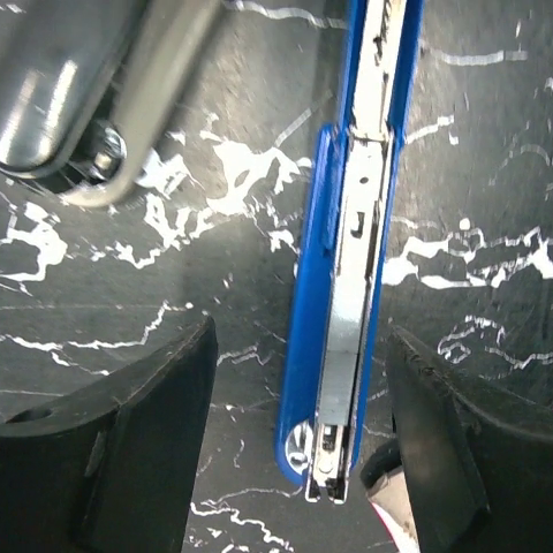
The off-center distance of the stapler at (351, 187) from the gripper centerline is 1.8 centimetres to the right.
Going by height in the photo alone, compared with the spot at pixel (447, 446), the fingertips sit higher.
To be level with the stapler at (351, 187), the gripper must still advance 4.3 centimetres.
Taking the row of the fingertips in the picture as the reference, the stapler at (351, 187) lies above it.
